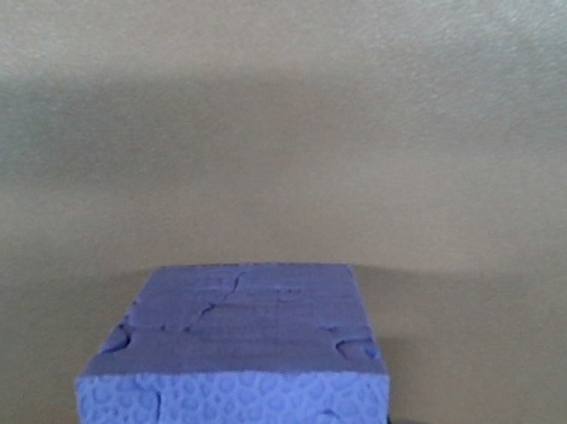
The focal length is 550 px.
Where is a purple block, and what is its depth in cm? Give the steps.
Location: (258, 348)
Endpoints: (91, 359), (379, 356)
Size in the image = sqrt((379 - 91)**2 + (359 - 356)**2) = 288 px
Actual size ~ 6.1 cm
Distance = focal length * actual size / size in the image = 550 * 6.1 / 288 = 11.6 cm
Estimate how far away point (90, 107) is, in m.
0.153
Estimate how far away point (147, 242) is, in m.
0.162
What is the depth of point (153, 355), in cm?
11.6
